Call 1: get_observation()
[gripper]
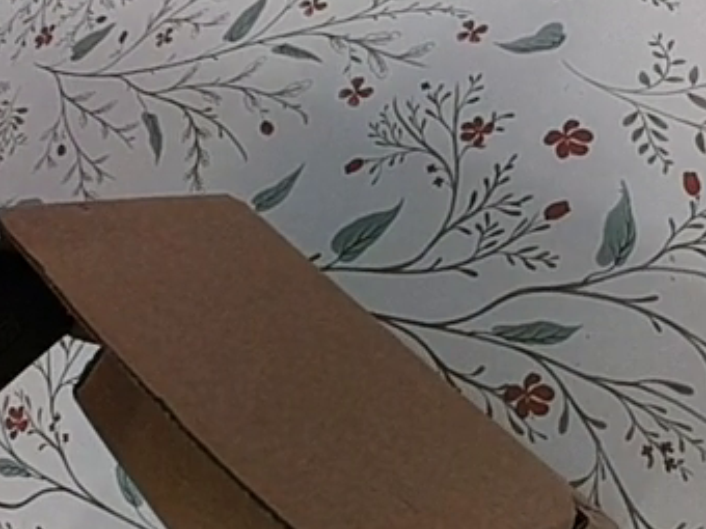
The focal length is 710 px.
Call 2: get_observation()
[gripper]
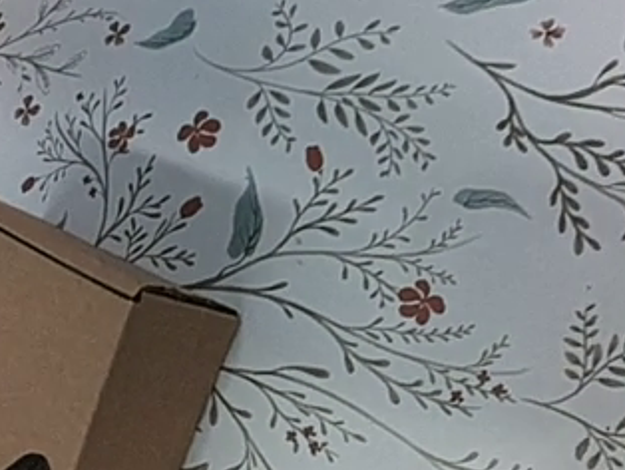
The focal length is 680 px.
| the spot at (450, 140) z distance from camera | 221 mm |
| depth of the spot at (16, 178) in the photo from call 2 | 277 mm |
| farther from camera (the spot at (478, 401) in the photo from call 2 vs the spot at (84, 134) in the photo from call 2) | The spot at (84, 134) in the photo from call 2 |
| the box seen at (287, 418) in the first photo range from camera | 104 mm |
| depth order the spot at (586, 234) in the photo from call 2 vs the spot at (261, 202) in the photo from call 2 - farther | The spot at (261, 202) in the photo from call 2 |
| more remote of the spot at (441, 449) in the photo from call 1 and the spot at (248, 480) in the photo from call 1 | The spot at (441, 449) in the photo from call 1 |
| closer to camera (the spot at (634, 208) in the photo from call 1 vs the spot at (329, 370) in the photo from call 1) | The spot at (329, 370) in the photo from call 1 |
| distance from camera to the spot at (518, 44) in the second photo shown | 221 mm |
